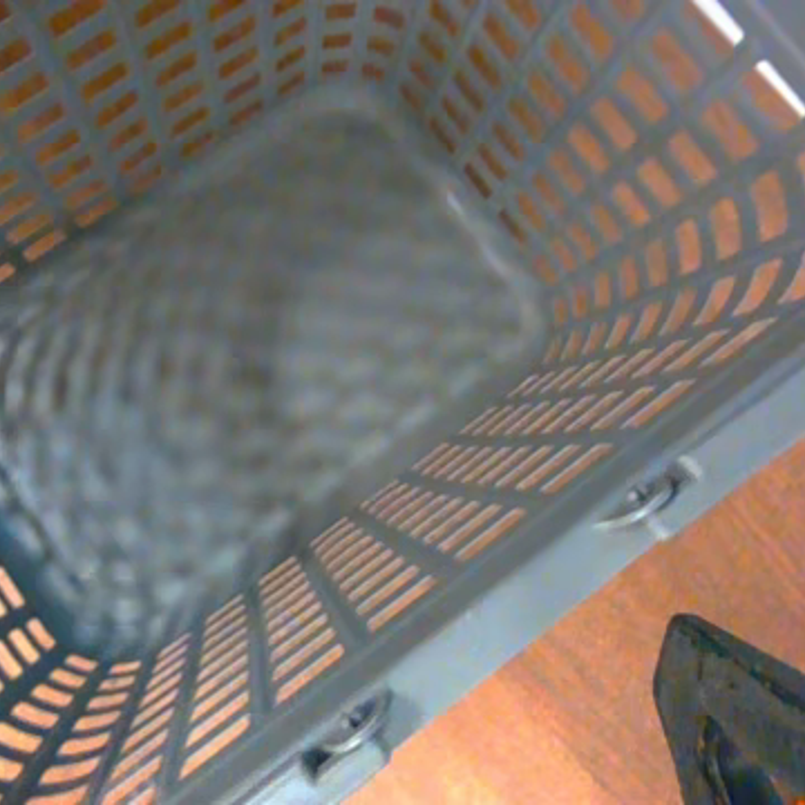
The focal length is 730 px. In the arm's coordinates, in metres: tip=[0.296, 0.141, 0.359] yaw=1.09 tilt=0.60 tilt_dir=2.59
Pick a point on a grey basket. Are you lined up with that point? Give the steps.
Grey basket: at (193, 343)
Going straight down, the gripper lands at: (274, 542)
Offset right in the image: about -0.052 m
Offset up in the image: about 0.122 m
Image right, in the arm's axes = (cos(yaw), sin(yaw)) = (cos(1.09), sin(1.09)) = (0.462, 0.887)
Image up, in the arm's axes = (-sin(yaw), cos(yaw)) = (-0.887, 0.462)
Move = offset right * image right + offset up * image up = -0.052 * (0.462, 0.887) + 0.122 * (-0.887, 0.462) = (-0.132, 0.010) m
Goal = tip + move = (0.296, 0.141) + (-0.132, 0.010) = (0.164, 0.151) m
Length of the move = sqrt((-0.132)^2 + 0.010^2) = 0.132 m
Lined up (within 0.02 m)? 0.132 >= 0.02, so no
